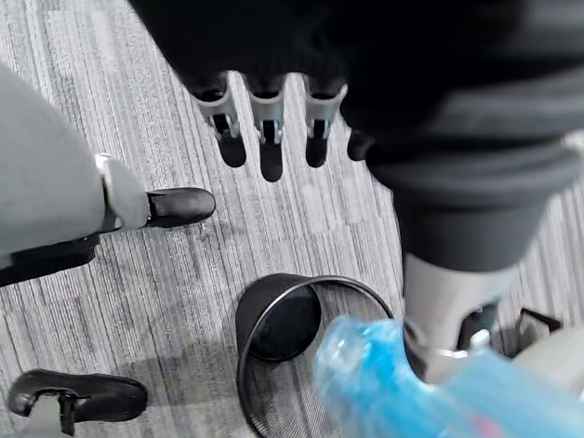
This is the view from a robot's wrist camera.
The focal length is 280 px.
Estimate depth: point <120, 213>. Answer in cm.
26.3 centimeters
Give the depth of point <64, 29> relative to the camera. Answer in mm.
485 millimeters
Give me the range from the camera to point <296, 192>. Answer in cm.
59.0 centimeters
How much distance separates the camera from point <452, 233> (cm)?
5.2 centimeters
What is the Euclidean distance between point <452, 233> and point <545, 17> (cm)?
3.3 centimeters
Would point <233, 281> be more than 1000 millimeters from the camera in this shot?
no
